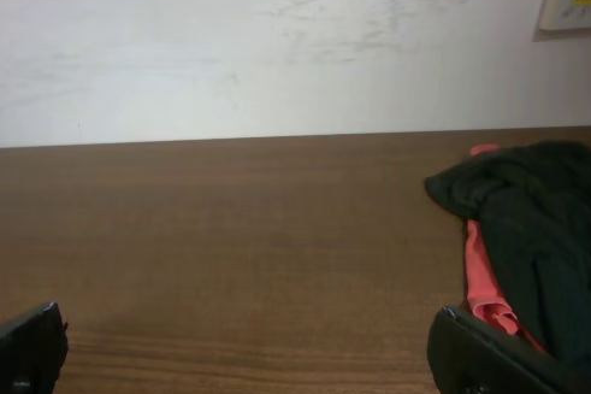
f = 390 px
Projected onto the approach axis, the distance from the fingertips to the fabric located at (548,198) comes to 0.262 m.
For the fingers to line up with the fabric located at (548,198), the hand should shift 0.288 m right.
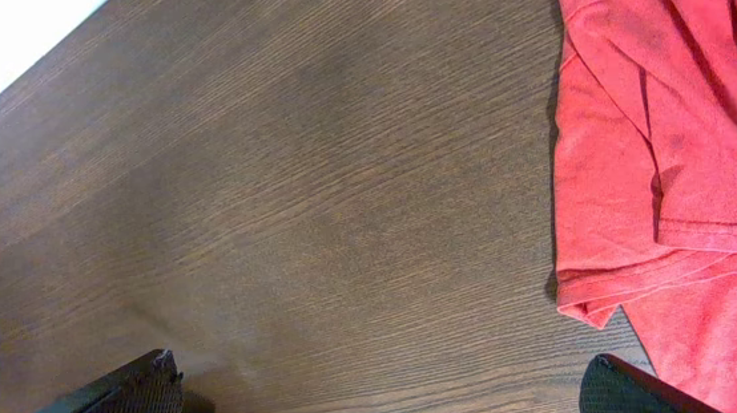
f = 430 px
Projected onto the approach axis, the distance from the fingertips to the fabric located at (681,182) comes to 0.145 m.
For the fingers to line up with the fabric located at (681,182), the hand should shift 0.160 m right.
